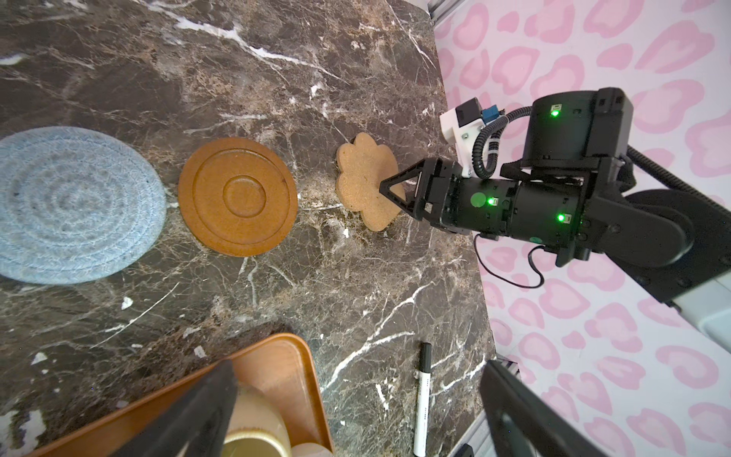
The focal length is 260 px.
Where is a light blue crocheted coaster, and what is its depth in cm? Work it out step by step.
Pixel: (82, 192)
Endpoints: (83, 128), (83, 281)
Apparent span = 281 − 128 = 153 px
Physical span ≈ 10.6 cm
Distance = focal length × physical span ÷ apparent span = 260 × 10.6 ÷ 153 = 18.0 cm
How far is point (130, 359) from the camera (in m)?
0.200
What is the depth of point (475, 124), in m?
0.292
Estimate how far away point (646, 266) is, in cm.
17.1
